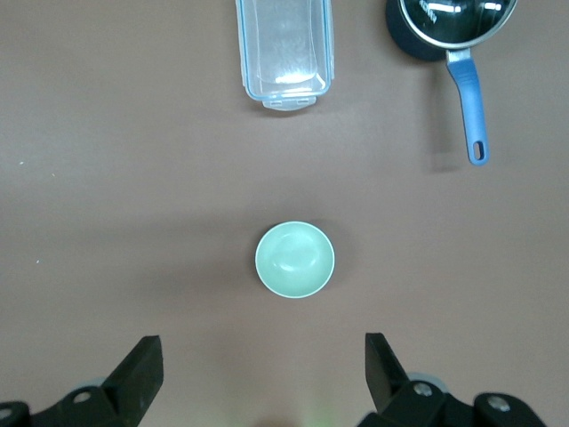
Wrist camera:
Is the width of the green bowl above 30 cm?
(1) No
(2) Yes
(1) No
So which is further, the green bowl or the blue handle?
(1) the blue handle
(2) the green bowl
(2) the green bowl
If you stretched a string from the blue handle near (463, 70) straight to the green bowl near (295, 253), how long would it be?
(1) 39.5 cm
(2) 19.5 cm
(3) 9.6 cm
(1) 39.5 cm
